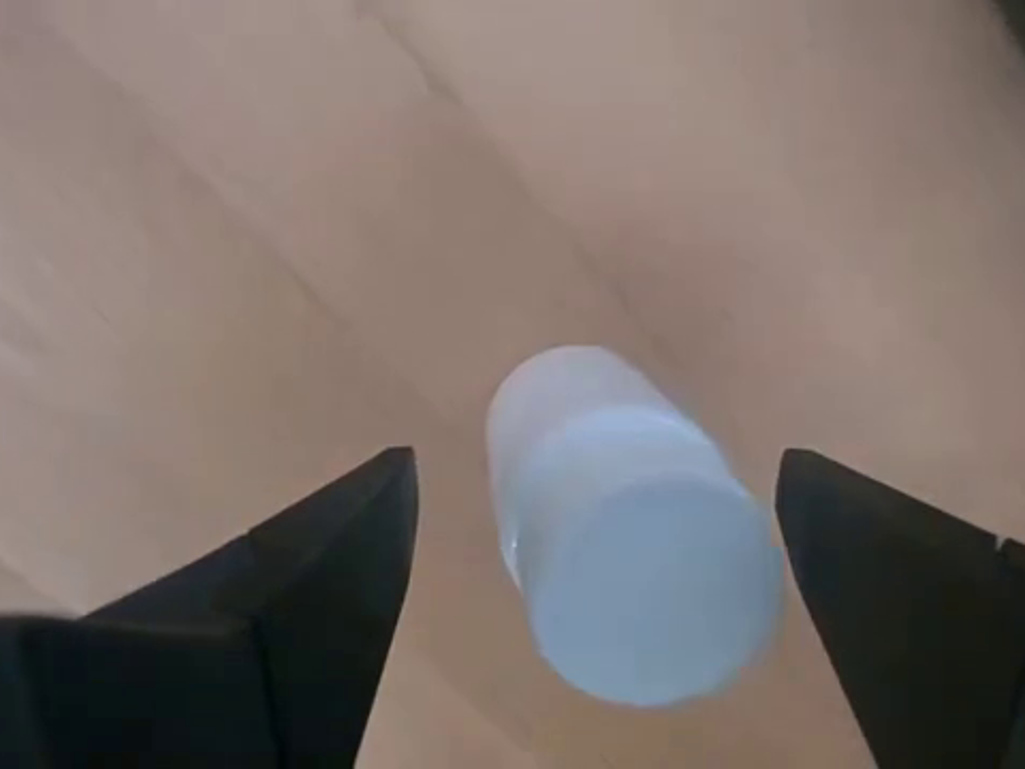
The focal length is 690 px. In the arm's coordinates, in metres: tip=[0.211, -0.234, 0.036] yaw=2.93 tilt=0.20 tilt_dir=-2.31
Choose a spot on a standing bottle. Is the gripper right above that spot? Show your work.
Standing bottle: pixel (628, 537)
Going straight down, the gripper lands at: (599, 499)
Error right in the image ≈ 0.001 m
Error up in the image ≈ 0.001 m
Image right, in the arm's axes = (cos(yaw), sin(yaw)) = (cos(2.93), sin(2.93)) = (-0.978, 0.210)
Image up, in the arm's axes = (-sin(yaw), cos(yaw)) = (-0.210, -0.978)
Move = error right * image right + error up * image up = 0.001 * (-0.978, 0.210) + 0.001 * (-0.210, -0.978) = (-0.001, -0.001) m
New position = tip + move = (0.211, -0.234) + (-0.001, -0.001) = (0.210, -0.235) m
Distance to move = sqrt((-0.001)^2 + (-0.001)^2) = 0.001 m
Lined up (within 0.02 m)? 0.001 < 0.02, so yes
